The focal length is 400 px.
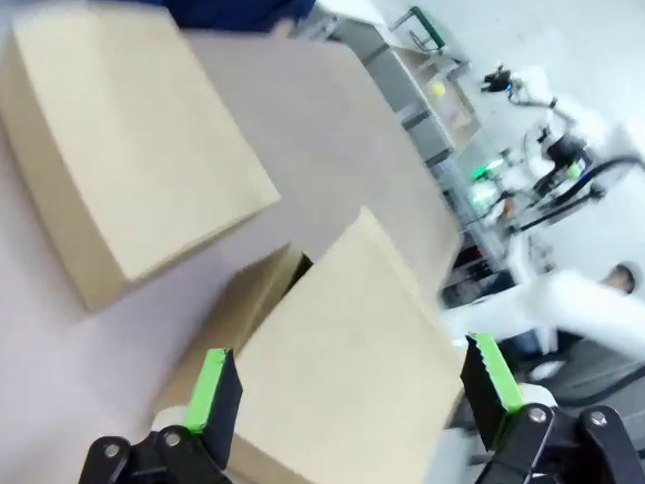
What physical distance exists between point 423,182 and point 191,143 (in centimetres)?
73.9

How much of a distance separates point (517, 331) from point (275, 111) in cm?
70.4

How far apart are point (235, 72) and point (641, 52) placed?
3.126 m

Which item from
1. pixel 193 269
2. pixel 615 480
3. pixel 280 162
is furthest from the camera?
pixel 280 162

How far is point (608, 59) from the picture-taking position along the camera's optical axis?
2.236 metres

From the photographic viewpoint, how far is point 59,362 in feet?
0.812

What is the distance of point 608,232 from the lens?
2.695 m

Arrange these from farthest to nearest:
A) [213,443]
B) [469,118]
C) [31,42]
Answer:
[469,118] > [31,42] > [213,443]

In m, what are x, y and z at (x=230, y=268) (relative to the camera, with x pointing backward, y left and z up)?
(-0.416, 0.097, -0.027)

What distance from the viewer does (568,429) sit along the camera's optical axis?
0.085 m

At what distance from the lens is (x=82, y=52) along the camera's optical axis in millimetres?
263

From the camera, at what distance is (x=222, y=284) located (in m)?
0.400

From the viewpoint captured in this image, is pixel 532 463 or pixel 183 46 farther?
pixel 183 46

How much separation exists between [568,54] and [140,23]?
316.8cm

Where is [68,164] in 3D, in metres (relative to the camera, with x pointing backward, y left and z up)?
(-0.230, 0.171, 0.052)

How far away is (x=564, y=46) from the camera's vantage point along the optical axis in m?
2.425

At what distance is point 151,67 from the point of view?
12.53 inches

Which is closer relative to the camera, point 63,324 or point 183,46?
point 63,324

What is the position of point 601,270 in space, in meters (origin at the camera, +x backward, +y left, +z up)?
(-2.784, -2.315, -0.226)

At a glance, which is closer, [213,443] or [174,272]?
[213,443]

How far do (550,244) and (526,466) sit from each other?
11.435 ft

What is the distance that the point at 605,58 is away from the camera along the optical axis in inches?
88.67

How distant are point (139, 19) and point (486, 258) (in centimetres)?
199.0
